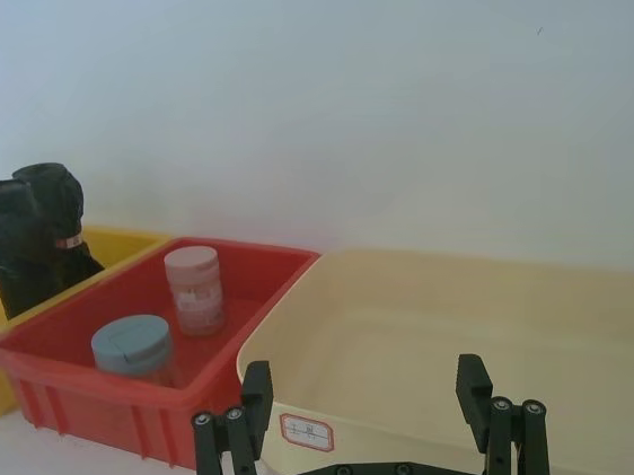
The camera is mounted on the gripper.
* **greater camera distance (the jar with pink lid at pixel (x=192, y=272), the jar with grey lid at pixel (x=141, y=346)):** The jar with pink lid.
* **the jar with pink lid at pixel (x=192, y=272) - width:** 1.7 inches.
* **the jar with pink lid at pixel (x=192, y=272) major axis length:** 3.5 inches.
